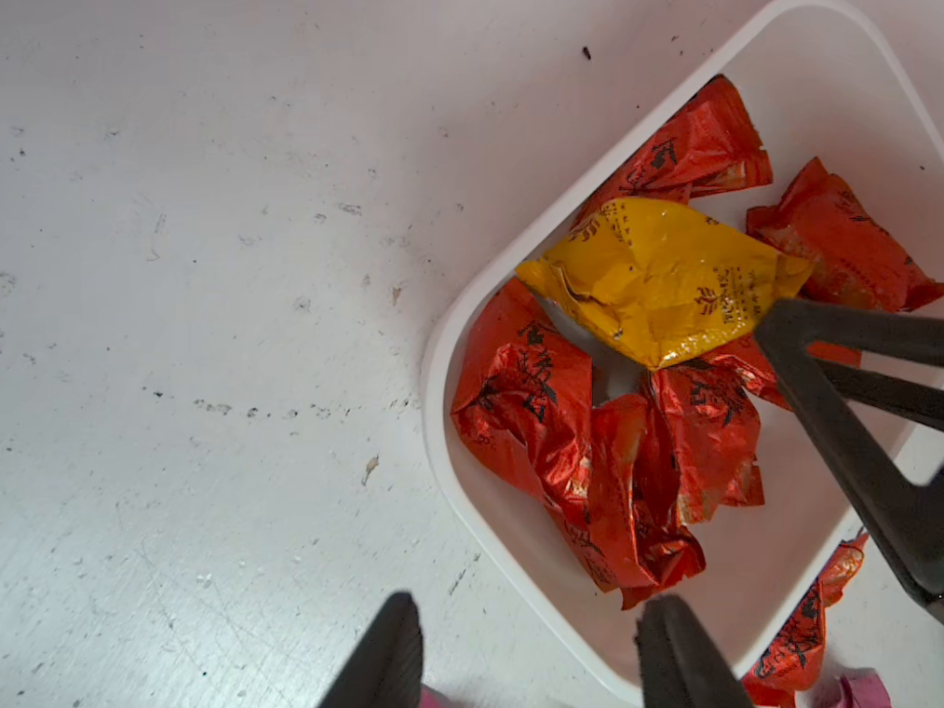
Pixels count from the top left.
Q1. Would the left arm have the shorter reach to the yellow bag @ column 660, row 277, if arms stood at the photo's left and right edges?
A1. no

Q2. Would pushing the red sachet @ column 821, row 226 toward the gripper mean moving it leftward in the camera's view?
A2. yes

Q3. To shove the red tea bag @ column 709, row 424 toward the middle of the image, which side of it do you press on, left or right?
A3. right

